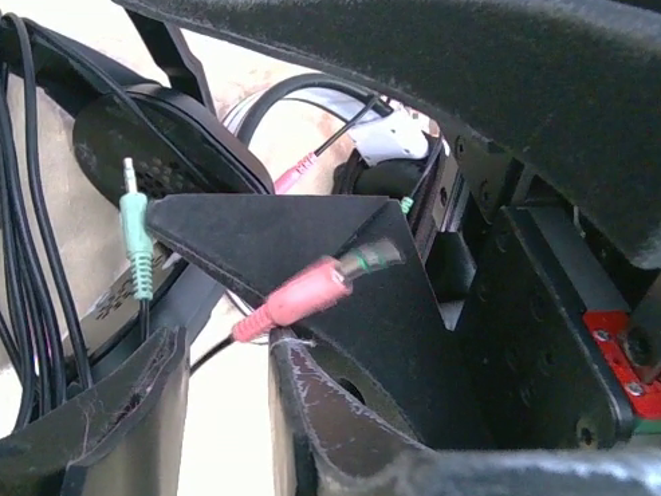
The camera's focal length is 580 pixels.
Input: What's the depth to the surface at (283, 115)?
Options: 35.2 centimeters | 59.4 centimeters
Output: 35.2 centimeters
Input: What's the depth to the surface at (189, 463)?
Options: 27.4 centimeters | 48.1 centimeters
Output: 27.4 centimeters
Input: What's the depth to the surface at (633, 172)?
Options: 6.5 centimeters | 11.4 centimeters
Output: 6.5 centimeters
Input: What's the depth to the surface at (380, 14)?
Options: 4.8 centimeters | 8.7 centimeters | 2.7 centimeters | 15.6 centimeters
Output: 8.7 centimeters
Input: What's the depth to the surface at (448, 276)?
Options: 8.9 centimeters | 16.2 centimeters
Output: 16.2 centimeters
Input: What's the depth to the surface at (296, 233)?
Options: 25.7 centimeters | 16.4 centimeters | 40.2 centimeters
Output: 16.4 centimeters
